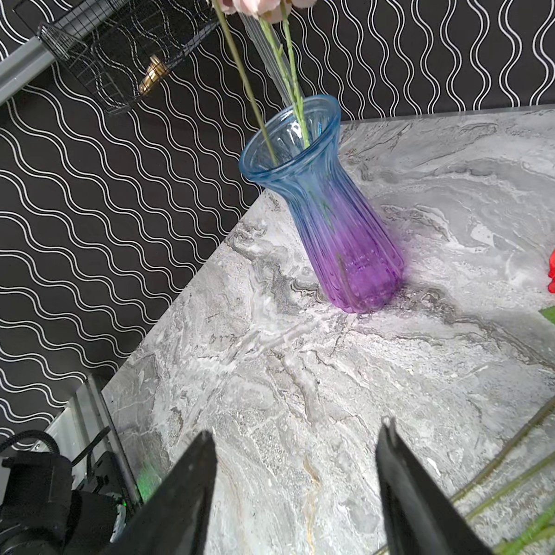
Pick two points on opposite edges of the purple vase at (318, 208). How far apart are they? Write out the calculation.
True span ~ 22.0 cm
Edge pixels: (279, 113), (362, 312)
Span in pixels = sqrt((362 - 279)**2 + (312 - 113)**2) = 216 px
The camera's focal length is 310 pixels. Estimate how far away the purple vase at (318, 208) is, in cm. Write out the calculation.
Depth = focal length * true span / span in pixels = 310 * 22.0 / 216 = 31.6 cm
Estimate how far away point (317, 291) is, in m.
0.45
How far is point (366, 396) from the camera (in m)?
0.33
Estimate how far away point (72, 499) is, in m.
0.35
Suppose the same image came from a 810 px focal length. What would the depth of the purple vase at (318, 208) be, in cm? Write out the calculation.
Depth = focal length * true span / span in pixels = 810 * 22.0 / 216 = 82.5 cm
